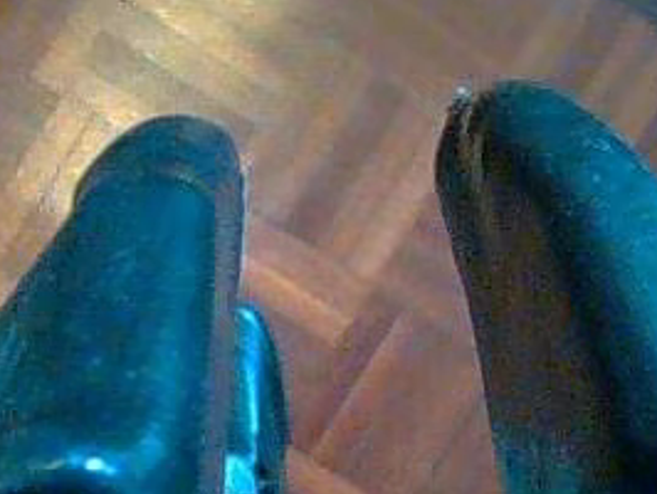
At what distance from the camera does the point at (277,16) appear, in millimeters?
It's about 708 millimeters away.
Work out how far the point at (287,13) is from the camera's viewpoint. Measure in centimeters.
70.8 centimeters.
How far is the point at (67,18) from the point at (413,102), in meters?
Just about 0.251 meters.
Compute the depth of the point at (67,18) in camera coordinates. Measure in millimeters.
Maybe 706 millimeters.
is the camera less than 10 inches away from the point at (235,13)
no
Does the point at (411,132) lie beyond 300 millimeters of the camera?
yes
